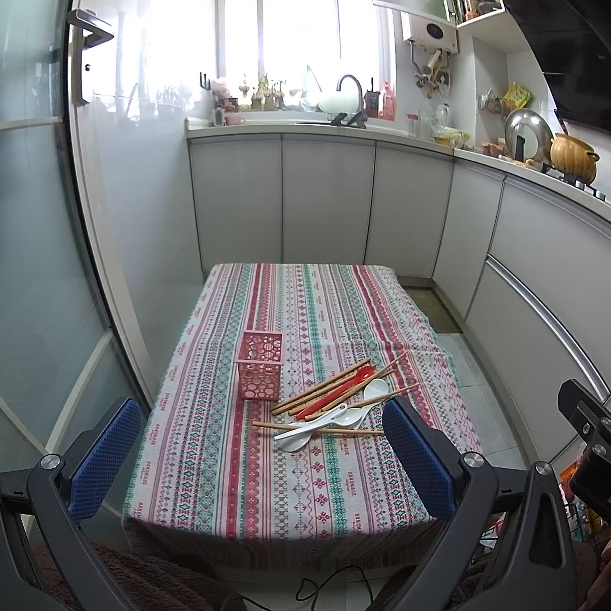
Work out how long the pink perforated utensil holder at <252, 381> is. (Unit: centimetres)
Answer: around 12.2 centimeters
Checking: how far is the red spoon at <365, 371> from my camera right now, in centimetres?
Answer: around 54.7 centimeters
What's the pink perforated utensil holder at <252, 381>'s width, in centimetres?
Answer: around 6.9 centimeters
